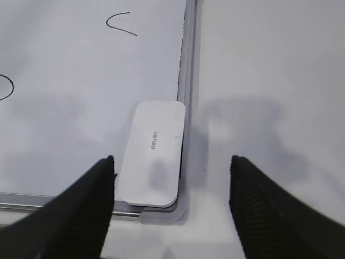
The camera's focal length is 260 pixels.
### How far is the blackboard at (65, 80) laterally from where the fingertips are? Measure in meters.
Left by 0.149 m.

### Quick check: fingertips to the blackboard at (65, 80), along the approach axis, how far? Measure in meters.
0.281 m.

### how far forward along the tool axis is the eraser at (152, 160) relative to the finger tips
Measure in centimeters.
14.1 cm.

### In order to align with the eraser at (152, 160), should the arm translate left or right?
Left.

